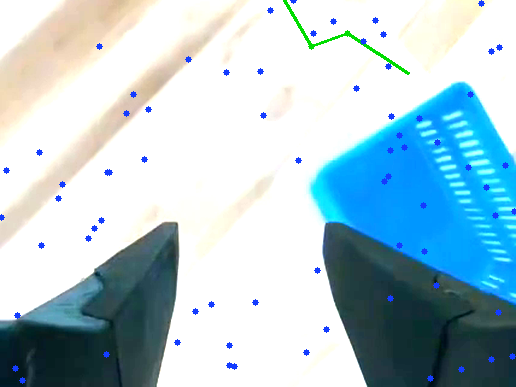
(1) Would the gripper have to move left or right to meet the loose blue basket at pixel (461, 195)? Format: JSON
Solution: {"result": "right"}
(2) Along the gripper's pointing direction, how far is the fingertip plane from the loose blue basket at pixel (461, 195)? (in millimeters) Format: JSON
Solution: {"result_mm": 162}
